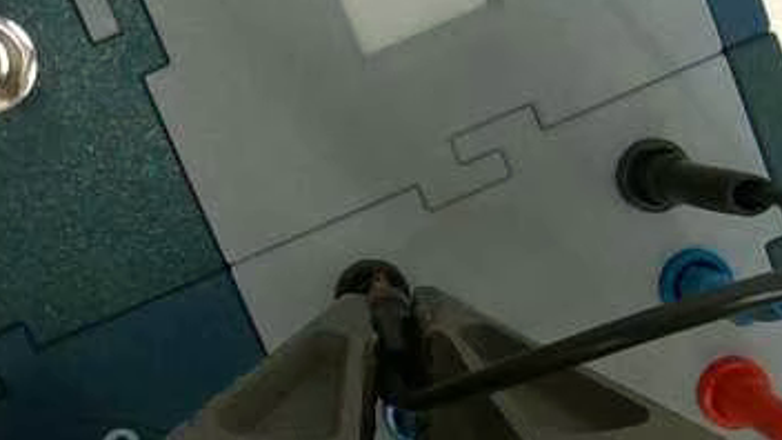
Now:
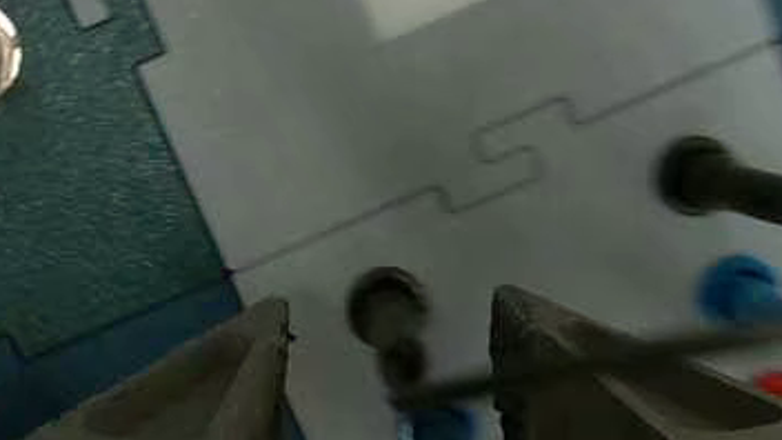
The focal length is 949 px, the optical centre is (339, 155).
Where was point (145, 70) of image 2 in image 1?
[151, 79]
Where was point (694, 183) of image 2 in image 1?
[651, 181]
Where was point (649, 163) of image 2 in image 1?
[610, 162]
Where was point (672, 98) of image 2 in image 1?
[629, 104]
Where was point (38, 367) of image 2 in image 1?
[51, 354]
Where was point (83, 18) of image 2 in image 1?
[95, 33]
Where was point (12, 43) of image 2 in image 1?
[30, 55]
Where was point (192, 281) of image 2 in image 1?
[193, 273]
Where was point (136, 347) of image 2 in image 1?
[141, 335]
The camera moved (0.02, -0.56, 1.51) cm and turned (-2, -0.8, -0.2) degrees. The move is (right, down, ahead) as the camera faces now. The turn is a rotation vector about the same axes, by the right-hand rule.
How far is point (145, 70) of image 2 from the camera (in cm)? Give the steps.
Match in image 1: (151, 79)
Lens distortion: small
With the camera's turn undone = (151, 79) rotated by (2, 0.8, 0.2) degrees = (164, 45)
Shift in y = 45 - 70 = -25 px
Pixels from centre = 45 - 155 = -110 px
Depth = (focal length × move down - pixels from centre × move ahead) / shift = (949 × (-0.56) - (-110) × 1.51) / (-25) = (-531.44 - (-166.1)) / (-25) = -365.34 / (-25) = 14.6 cm
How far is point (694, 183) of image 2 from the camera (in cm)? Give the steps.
Match in image 1: (651, 181)
Lens distortion: small
With the camera's turn undone = (651, 181) rotated by (2, 0.8, 0.2) degrees = (666, 149)
Shift in y = 149 - 183 = -34 px
Pixels from centre = 149 - 155 = -6 px
Depth = (focal length × move down - pixels from centre × move ahead) / shift = (949 × (-0.56) - (-6) × 1.51) / (-34) = (-531.44 - (-9.06)) / (-34) = -522.38 / (-34) = 15.4 cm
